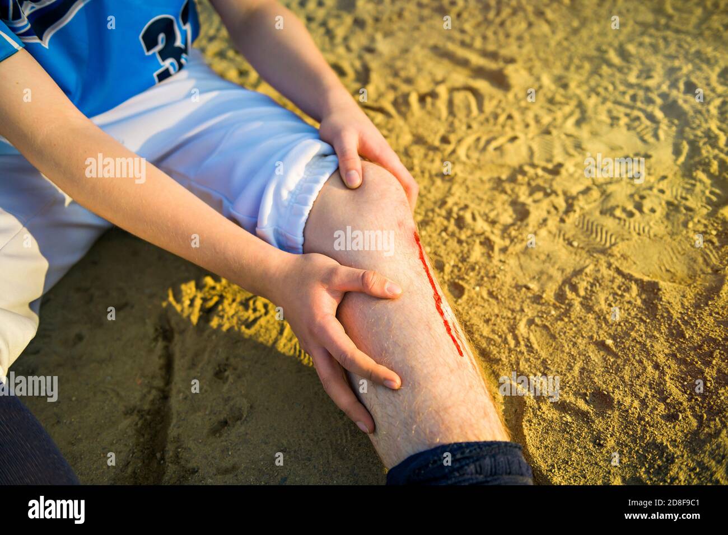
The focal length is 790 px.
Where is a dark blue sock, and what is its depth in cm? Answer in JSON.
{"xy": [465, 466], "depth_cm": 59.4}
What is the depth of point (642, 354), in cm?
77.3
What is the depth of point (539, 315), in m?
0.832
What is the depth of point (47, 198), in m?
0.795
